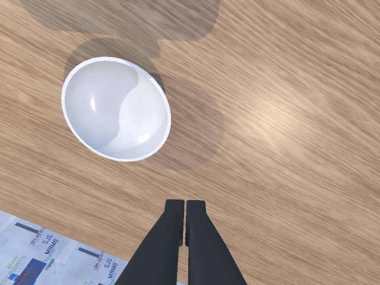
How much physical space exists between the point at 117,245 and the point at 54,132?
0.640 feet

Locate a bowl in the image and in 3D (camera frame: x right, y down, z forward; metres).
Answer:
(115, 108), at (-0.074, -0.034, 0.220)

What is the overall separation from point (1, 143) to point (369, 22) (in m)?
0.384

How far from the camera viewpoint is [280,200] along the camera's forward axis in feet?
0.867

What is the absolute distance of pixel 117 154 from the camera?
0.739ft

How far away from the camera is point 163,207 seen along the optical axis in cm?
28.7

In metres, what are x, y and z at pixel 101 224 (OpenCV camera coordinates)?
(-0.126, 0.118, 0.314)

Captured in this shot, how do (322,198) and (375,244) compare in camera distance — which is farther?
(375,244)

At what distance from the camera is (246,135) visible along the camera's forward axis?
8.93 inches

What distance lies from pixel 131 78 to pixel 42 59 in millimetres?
87

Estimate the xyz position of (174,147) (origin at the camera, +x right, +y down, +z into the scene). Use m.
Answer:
(-0.017, 0.005, 0.241)

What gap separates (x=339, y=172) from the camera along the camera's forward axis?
0.238m

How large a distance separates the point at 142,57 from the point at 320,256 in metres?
0.343

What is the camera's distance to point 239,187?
260 millimetres

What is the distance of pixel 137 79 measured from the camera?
0.201m

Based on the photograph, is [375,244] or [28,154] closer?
[28,154]

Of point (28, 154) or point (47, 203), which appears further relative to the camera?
point (47, 203)

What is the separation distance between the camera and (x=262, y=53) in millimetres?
188
